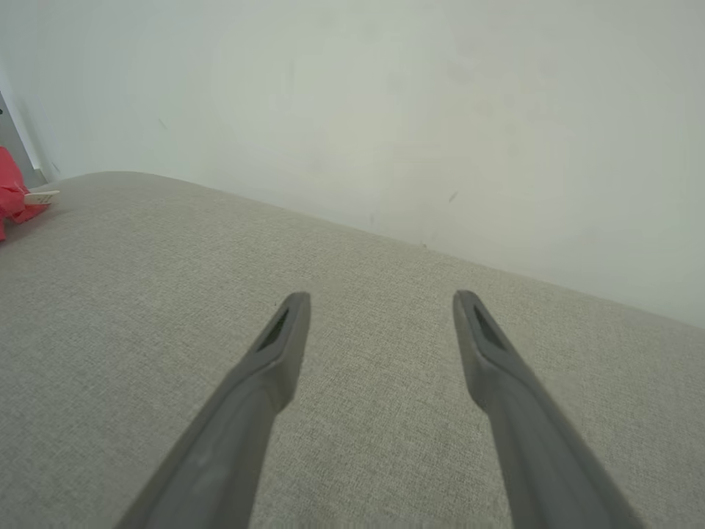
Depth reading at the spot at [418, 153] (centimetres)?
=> approx. 47.8 centimeters
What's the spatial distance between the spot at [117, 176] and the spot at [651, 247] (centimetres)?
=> approx. 65.5 centimeters
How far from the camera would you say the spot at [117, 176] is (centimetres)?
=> approx. 46.9 centimeters
